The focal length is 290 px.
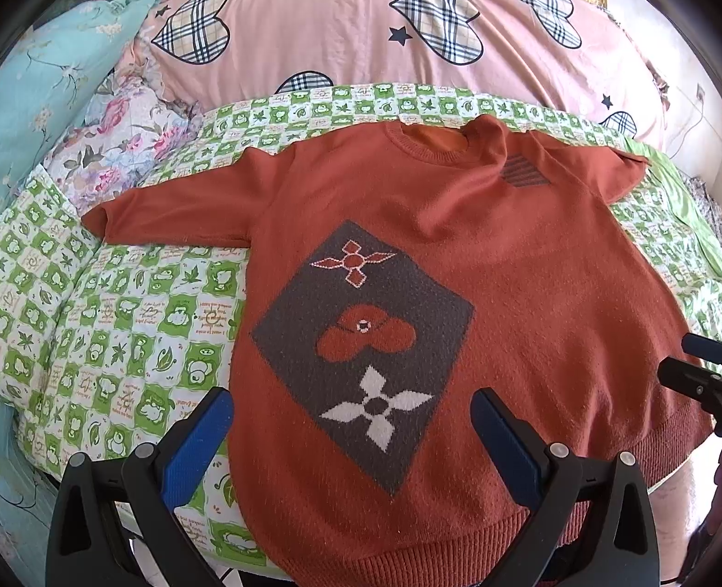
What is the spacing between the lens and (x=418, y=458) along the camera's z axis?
0.15 m

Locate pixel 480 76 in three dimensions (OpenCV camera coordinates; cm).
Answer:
(25.2, -45.4, 42.3)

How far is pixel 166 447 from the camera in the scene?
0.197 ft

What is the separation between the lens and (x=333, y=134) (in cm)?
39.9

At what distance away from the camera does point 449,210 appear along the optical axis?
11.25 inches

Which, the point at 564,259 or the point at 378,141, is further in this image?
the point at 378,141

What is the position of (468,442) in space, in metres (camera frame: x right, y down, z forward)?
(0.071, 0.096, 0.157)

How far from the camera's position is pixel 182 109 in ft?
1.46

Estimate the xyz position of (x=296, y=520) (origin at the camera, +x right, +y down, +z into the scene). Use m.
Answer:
(-0.039, 0.139, 0.131)

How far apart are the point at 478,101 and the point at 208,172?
0.52 meters

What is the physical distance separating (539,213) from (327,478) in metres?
0.38

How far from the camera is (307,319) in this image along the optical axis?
22.0cm

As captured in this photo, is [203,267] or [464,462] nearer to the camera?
[464,462]

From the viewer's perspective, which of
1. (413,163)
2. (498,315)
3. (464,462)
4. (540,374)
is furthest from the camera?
(413,163)

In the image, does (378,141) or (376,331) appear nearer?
(376,331)

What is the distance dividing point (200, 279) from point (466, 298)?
10.08 inches

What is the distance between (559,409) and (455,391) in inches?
3.60

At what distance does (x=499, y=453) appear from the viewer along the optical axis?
0.252ft

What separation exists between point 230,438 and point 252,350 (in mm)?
71

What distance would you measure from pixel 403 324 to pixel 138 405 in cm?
23.9

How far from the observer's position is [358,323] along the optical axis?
0.709ft

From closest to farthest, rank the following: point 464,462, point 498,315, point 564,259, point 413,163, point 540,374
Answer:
point 464,462
point 540,374
point 498,315
point 564,259
point 413,163

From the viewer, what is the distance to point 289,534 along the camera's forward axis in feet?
0.41
